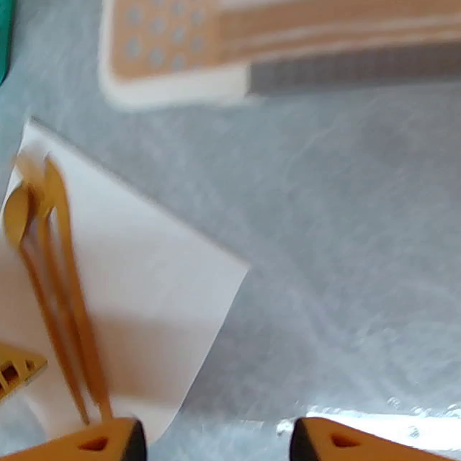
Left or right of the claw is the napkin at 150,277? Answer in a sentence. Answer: Measured against the claw, the napkin at 150,277 lies left.
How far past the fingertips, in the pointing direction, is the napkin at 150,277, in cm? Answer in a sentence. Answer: Ignoring sideways offset, the napkin at 150,277 is ahead of the fingertips along the gripper's axis by 16.1 centimeters.
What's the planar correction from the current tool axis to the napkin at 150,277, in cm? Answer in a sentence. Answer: The sideways and vertical offset from the gripper's axis to the napkin at 150,277 is 3.4 centimeters to the left and 8.9 centimeters down.
